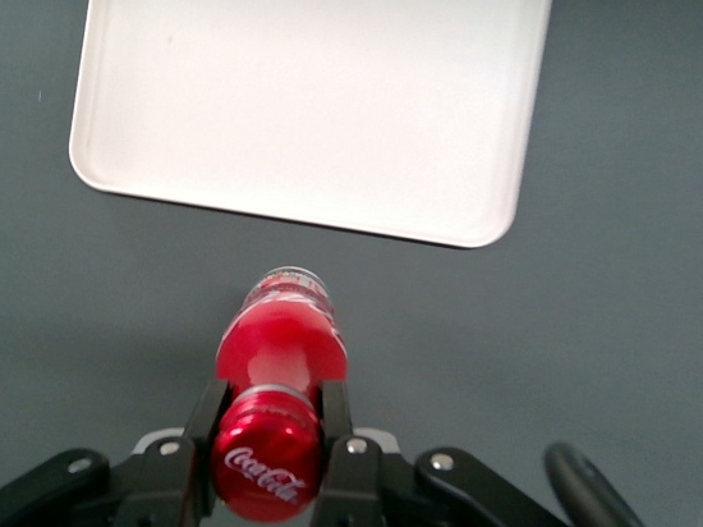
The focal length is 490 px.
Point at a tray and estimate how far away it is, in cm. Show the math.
Position in the image: (335, 78)
Endpoints: (86, 30), (533, 94)
Apparent size = √((533 − 86)² + (94 − 30)²) = 452 px
True size ≈ 38.2 cm
Distance from the camera = focal length × true size / apparent size = 490 × 38.2 / 452 = 41.4 cm
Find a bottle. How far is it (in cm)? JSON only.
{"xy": [281, 346], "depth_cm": 16.6}
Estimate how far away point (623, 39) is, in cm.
40.9
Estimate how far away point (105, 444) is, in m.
0.43
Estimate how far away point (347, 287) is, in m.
0.42
